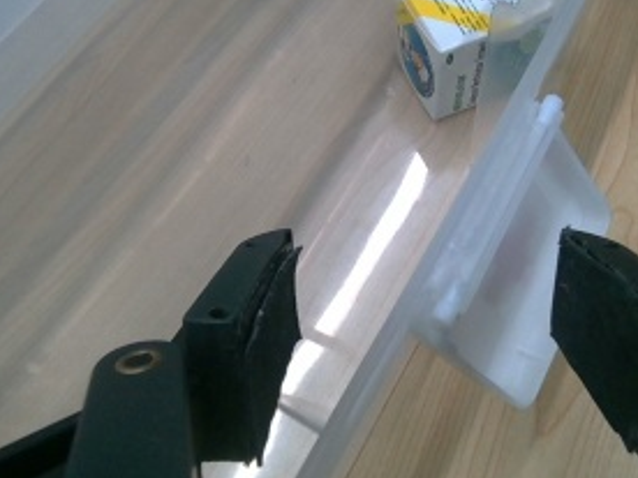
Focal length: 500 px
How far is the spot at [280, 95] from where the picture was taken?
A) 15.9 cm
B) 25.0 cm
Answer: B
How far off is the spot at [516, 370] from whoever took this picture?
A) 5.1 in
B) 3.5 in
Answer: A
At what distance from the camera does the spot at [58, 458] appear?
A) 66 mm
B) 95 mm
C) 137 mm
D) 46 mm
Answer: A
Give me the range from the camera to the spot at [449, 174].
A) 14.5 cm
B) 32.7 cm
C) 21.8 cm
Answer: C
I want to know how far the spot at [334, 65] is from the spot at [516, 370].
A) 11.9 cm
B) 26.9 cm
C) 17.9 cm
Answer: C
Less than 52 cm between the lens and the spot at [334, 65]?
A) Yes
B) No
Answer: A
